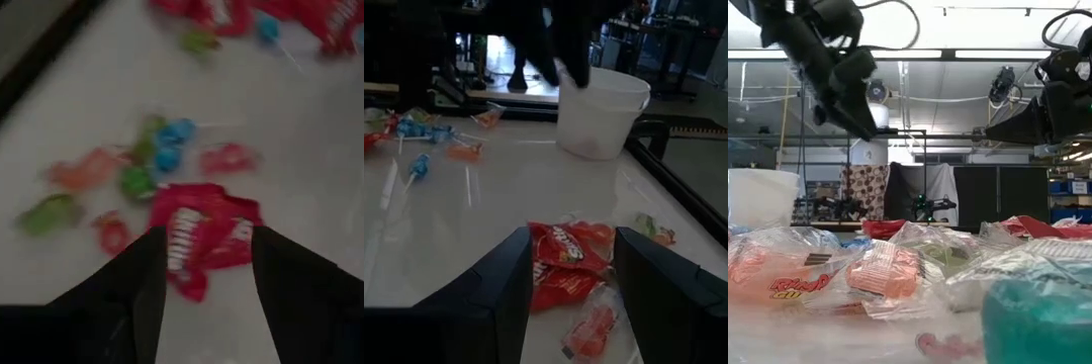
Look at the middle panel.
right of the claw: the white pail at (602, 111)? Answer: Yes
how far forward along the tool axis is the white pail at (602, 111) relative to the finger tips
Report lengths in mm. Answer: About 369 millimetres
